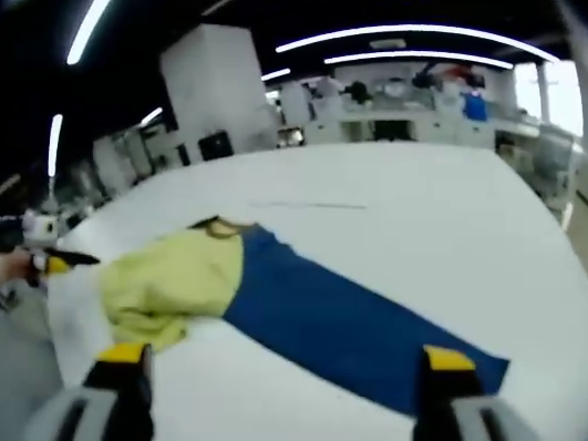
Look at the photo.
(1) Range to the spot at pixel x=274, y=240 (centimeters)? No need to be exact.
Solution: 39
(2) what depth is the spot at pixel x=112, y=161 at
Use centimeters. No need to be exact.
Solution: 420
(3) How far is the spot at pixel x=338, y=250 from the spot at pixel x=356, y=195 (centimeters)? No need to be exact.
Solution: 20
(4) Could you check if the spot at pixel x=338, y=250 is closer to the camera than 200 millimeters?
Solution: Nope.
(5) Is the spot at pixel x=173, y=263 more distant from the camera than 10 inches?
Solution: Yep.
